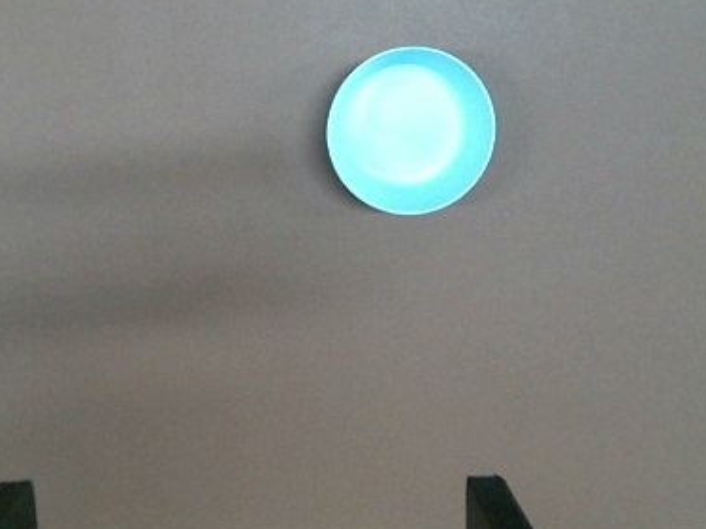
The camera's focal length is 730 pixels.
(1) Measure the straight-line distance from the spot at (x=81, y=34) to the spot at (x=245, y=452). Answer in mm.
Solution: 366 millimetres
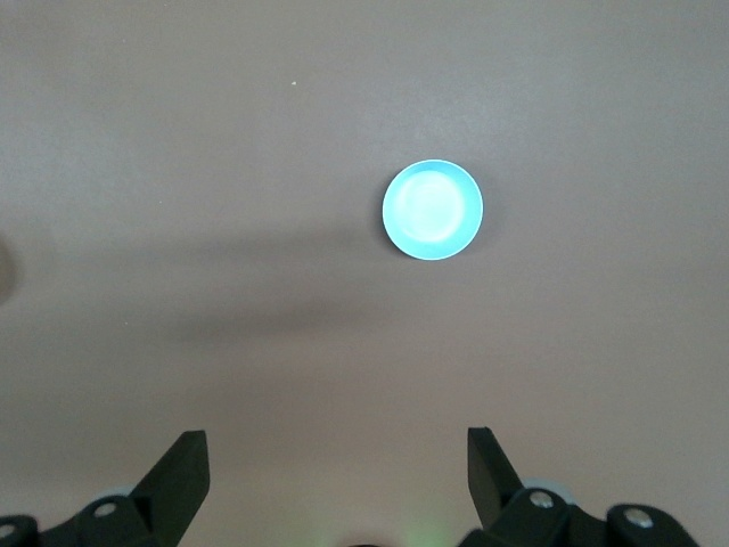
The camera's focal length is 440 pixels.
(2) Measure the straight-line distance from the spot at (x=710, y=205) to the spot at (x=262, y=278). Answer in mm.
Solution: 588 millimetres
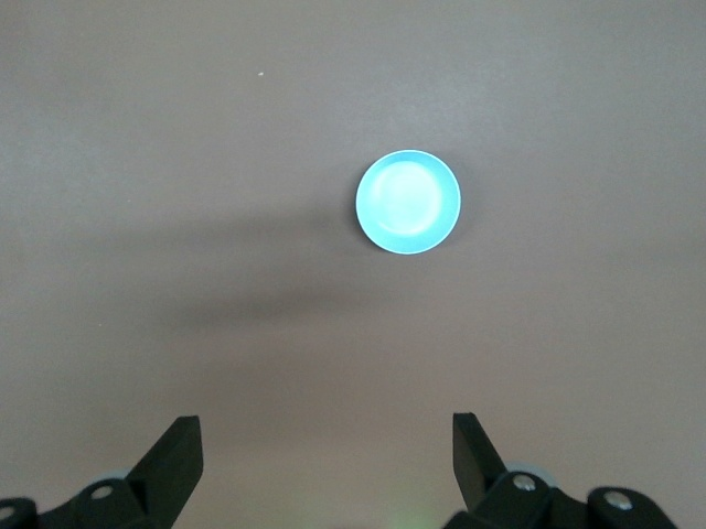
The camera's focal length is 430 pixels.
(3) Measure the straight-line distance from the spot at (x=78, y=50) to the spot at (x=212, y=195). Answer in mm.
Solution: 222 millimetres
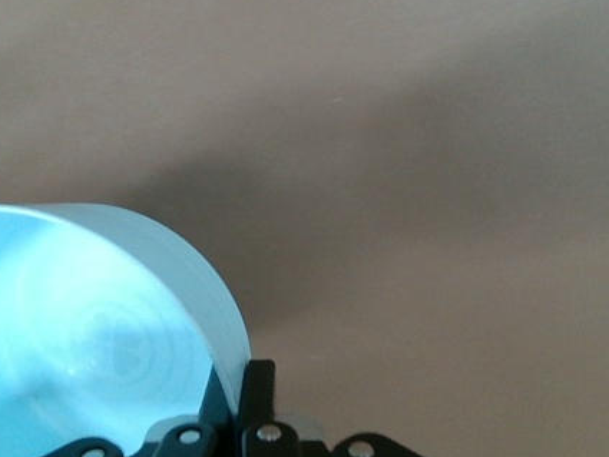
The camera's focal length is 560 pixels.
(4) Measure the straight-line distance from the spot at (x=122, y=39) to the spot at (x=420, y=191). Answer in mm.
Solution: 205 millimetres
